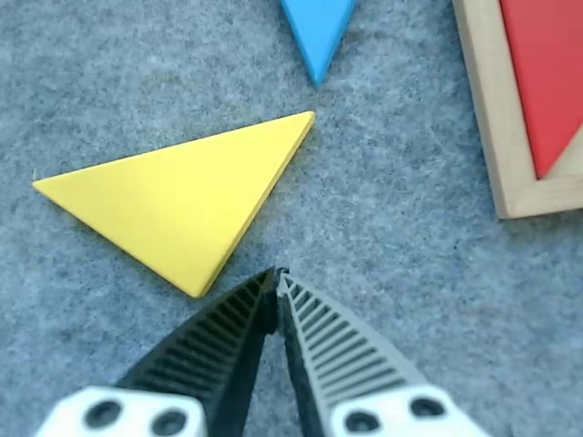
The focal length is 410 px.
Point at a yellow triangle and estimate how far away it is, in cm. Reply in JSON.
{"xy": [181, 205], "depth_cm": 12.4}
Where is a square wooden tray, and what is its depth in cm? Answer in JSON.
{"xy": [487, 137], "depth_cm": 11.7}
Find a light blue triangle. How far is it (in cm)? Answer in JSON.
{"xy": [318, 28], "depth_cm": 12.3}
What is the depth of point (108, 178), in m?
0.128
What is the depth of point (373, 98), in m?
0.129
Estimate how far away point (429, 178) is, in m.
0.126
